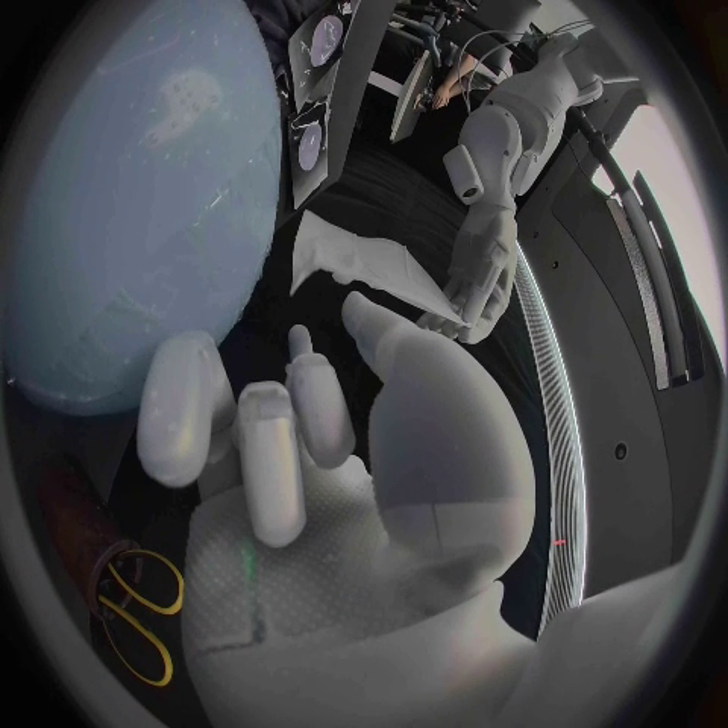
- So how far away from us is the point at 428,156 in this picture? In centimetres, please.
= 181
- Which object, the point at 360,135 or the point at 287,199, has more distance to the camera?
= point at 360,135
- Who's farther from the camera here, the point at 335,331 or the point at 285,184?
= point at 335,331
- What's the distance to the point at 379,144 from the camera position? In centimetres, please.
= 182
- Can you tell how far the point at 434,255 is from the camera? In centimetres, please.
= 129
